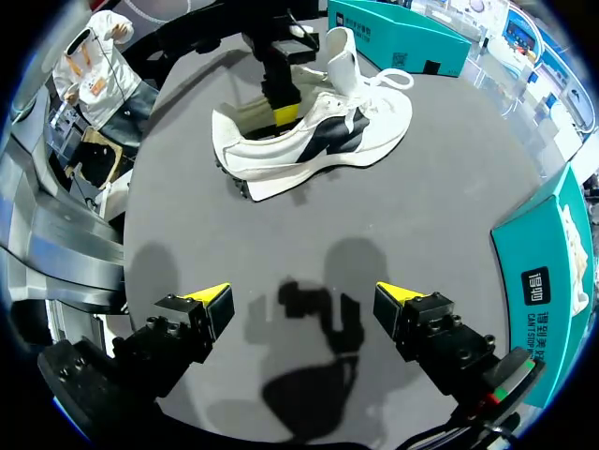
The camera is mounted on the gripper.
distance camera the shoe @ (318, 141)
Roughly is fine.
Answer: That's 20 cm.
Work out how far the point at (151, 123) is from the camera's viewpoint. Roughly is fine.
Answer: Close to 37 cm.
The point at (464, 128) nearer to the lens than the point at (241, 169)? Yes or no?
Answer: No.
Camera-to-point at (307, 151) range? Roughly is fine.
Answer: It's about 20 cm away.
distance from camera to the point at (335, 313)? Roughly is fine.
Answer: Roughly 20 cm.
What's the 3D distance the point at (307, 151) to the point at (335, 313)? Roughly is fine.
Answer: That's roughly 18 cm.
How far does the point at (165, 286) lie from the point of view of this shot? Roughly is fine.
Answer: That's 23 cm.
